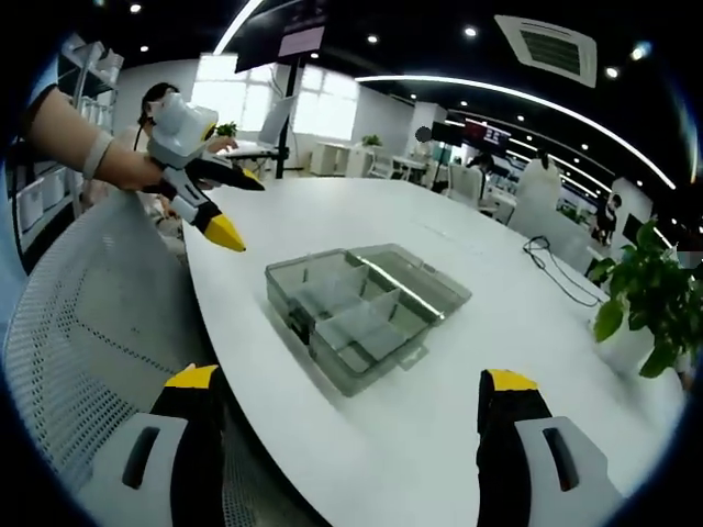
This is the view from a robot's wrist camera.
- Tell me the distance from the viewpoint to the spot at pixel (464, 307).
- 323 millimeters
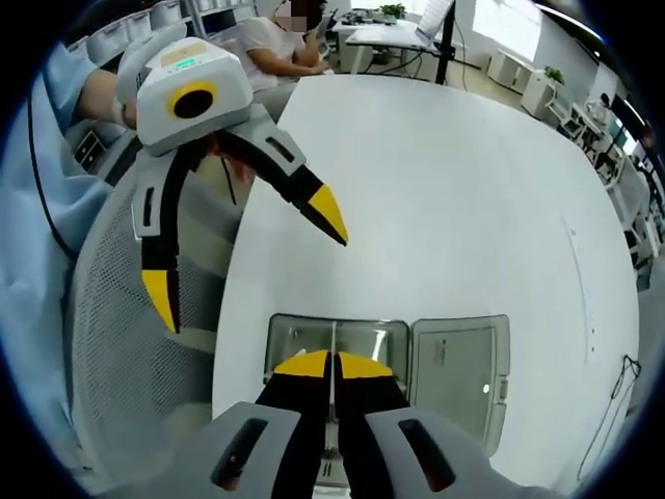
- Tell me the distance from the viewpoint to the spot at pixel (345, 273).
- 231 millimeters
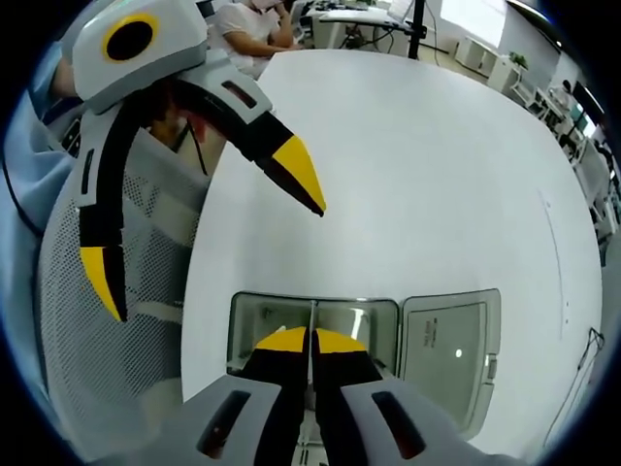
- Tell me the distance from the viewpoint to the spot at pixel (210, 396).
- 44 millimeters
